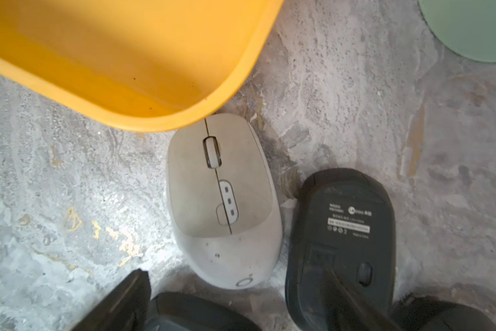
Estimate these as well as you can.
in-plane offset from the tool axis to the white mouse at (220, 185) (centimetres; count right and down as positive): [-1, -2]
end effector to the white mouse at (220, 185) axial (centimetres): 4
